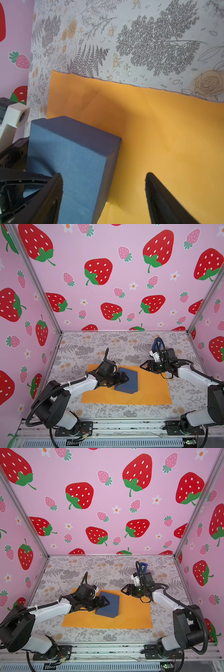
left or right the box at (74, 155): left
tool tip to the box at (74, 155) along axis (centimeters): 6.5
